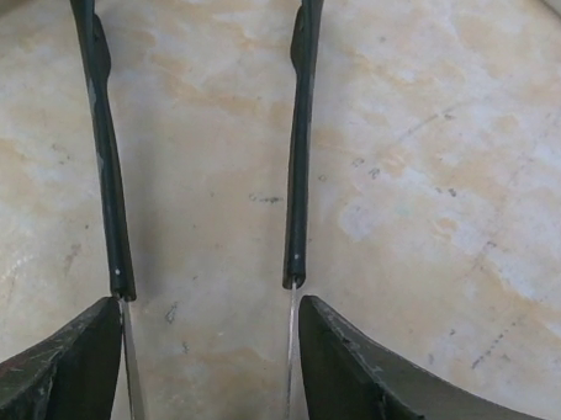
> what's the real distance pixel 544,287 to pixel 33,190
The Euclidean distance from pixel 544,287 to pixel 33,190 measures 0.178 meters.
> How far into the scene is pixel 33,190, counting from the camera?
Pixel 33,190 lies at roughly 0.180 meters from the camera.
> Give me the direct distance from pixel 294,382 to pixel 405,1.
The distance of pixel 294,382 from pixel 405,1 is about 0.164 meters.
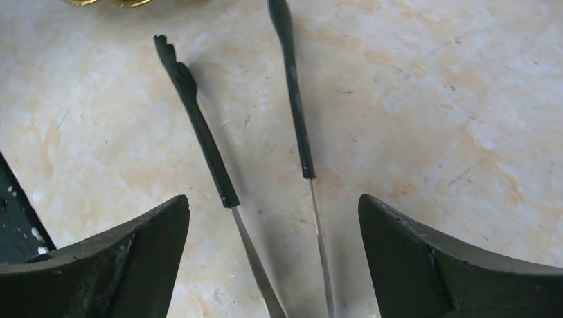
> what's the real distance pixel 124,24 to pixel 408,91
The Euclidean distance from pixel 124,24 to pixel 408,91 measures 0.234 meters.
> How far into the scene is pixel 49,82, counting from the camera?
Pixel 49,82 lies at roughly 0.255 meters from the camera.
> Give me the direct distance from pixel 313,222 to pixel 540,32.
The distance of pixel 313,222 from pixel 540,32 is about 0.184 meters.
